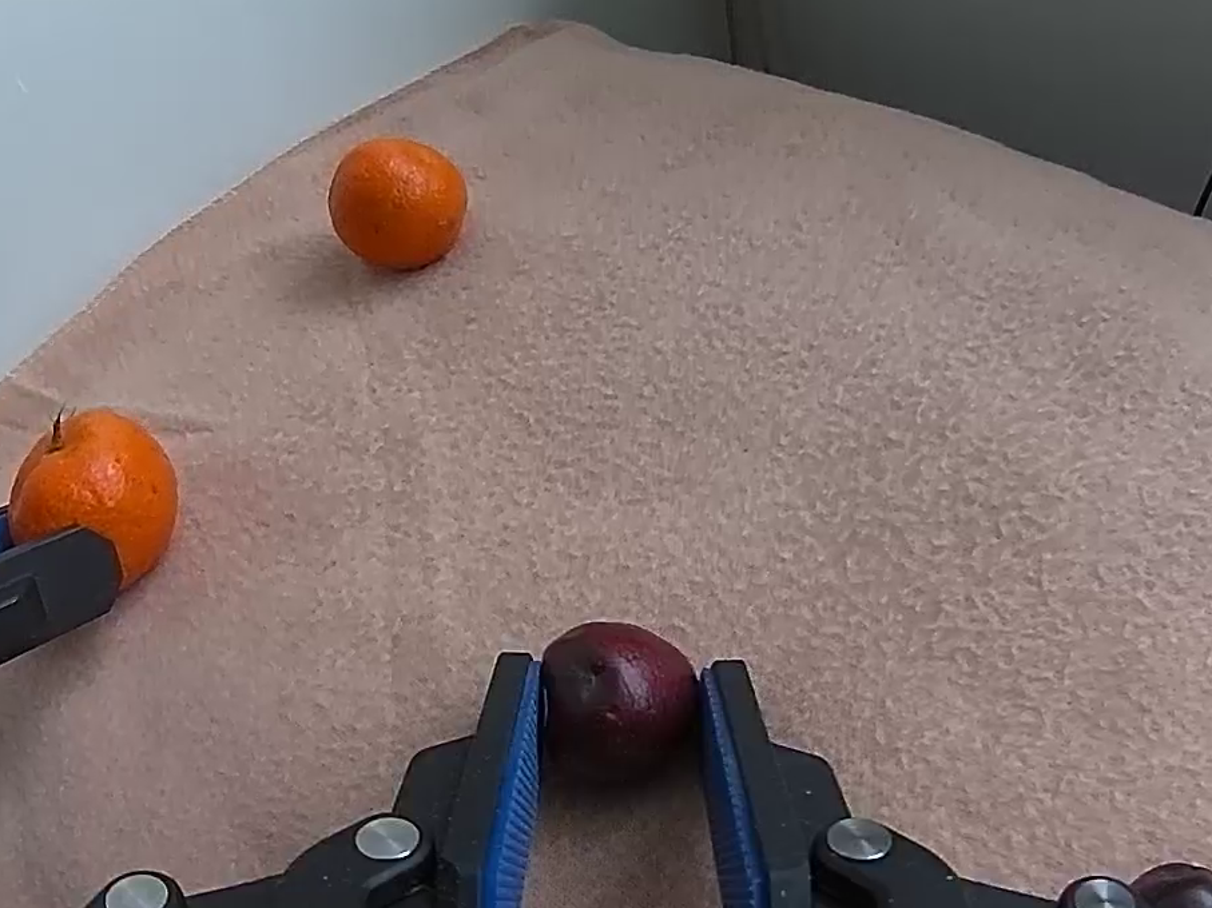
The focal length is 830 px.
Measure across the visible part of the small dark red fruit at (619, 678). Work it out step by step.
True span ≈ 2.4 cm
Opposite edges: (619, 622), (619, 781)
Apparent span = 781 - 622 = 159 px
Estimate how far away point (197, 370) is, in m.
0.200
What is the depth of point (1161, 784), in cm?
10.0
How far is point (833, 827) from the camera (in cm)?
8.0
